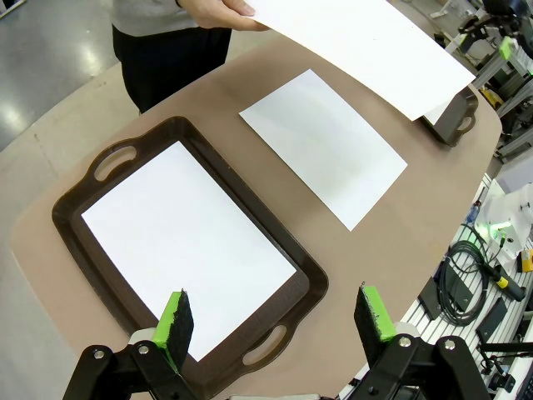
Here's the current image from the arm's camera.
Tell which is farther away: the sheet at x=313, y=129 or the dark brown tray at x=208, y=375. The more distant is the sheet.
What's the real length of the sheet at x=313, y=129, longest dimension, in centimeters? around 29.4 cm
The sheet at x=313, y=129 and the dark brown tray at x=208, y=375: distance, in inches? 18.5 in or so.
